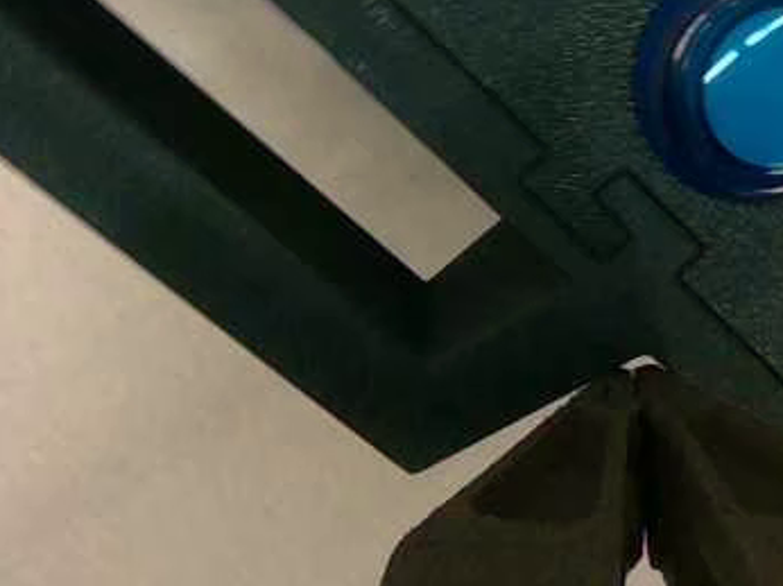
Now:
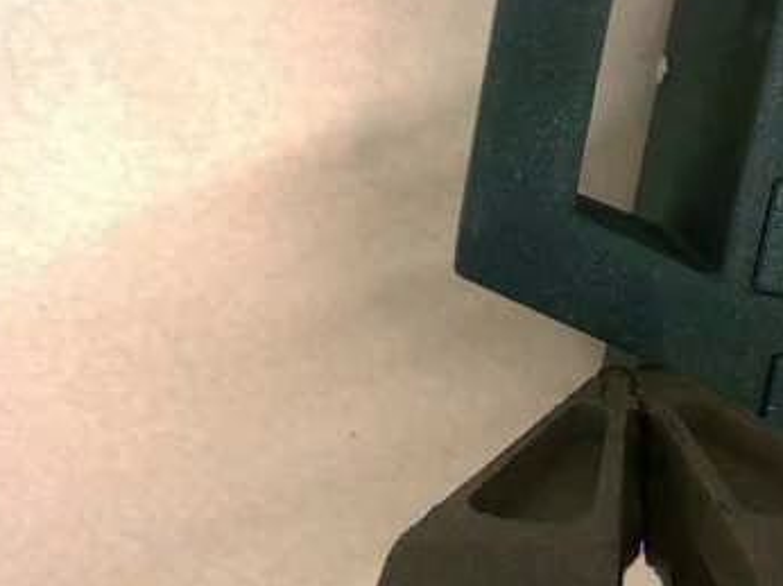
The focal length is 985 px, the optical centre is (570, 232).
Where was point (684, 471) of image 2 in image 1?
on the gripper
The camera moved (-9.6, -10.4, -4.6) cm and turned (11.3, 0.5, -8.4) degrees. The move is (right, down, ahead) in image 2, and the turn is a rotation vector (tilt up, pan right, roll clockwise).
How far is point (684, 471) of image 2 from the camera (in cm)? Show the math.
In image 1: it moves with the camera, so can't triangulate
Depth by eye ≈ 10.6 cm
